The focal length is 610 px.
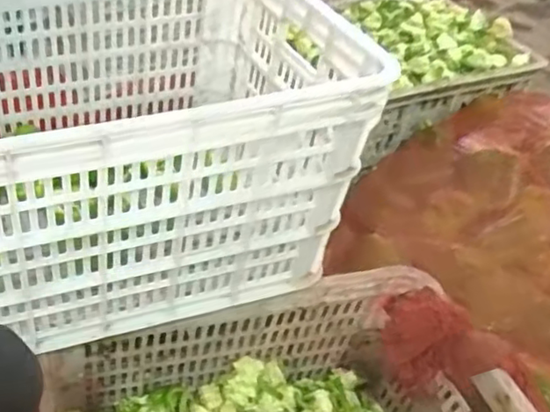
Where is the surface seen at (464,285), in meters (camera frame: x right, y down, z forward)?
(0.276, 0.128, 1.014)

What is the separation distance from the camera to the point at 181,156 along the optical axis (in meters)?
0.56

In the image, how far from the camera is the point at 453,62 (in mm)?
1210

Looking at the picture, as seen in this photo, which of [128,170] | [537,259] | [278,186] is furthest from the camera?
[537,259]

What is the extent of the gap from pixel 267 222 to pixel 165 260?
0.12 metres

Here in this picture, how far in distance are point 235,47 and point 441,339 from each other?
459 mm

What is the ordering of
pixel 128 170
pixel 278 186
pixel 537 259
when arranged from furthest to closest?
pixel 537 259 → pixel 278 186 → pixel 128 170

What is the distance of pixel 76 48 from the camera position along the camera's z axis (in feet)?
2.55

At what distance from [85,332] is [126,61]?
1.243 feet

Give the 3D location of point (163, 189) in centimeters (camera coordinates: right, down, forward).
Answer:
(-10.8, -1.6, 57.9)

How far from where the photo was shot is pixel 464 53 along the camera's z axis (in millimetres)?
1225

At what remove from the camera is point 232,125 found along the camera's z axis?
56.1cm

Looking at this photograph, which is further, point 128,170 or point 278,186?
point 278,186

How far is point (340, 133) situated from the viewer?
0.65 metres

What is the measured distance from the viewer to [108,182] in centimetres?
54.2

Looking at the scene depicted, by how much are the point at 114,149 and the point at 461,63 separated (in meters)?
0.85

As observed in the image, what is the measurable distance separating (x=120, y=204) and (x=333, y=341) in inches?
17.33

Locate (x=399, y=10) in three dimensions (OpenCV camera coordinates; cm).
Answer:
(21.5, -36.1, 130.2)

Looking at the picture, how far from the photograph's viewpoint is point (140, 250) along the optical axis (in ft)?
2.02

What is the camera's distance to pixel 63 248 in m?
0.56

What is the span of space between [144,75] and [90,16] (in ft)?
0.38
